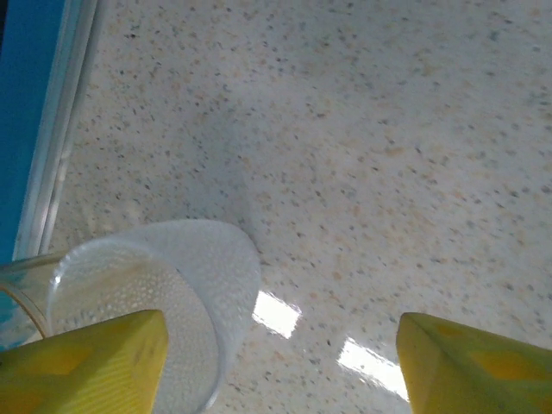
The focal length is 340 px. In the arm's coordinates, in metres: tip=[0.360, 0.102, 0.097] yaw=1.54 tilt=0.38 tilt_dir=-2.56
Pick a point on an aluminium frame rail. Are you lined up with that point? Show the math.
Aluminium frame rail: at (52, 155)
Going straight down, the gripper lands at: (319, 246)
Offset right in the image ≈ -0.172 m
Offset up in the image ≈ 0.048 m
Image right, in the arm's axes = (cos(yaw), sin(yaw)) = (cos(1.54), sin(1.54)) = (0.031, 1.000)
Image up, in the arm's axes = (-sin(yaw), cos(yaw)) = (-1.000, 0.031)
Move = offset right × image right + offset up × image up = -0.172 × (0.031, 1.000) + 0.048 × (-1.000, 0.031) = (-0.053, -0.171) m
Goal = tip + move = (0.360, 0.102) + (-0.053, -0.171) = (0.307, -0.069) m
Length of the move = √((-0.053)² + (-0.171)²) = 0.179 m
Lined up (within 0.02 m)? 0.179 ≥ 0.02, so no
